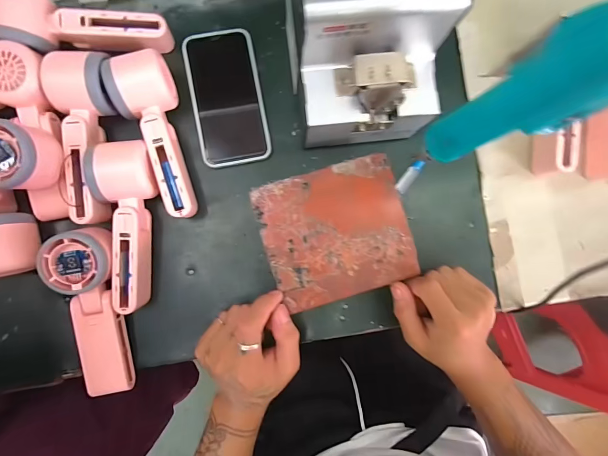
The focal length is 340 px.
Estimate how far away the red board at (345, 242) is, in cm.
34.0
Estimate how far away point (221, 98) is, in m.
0.369
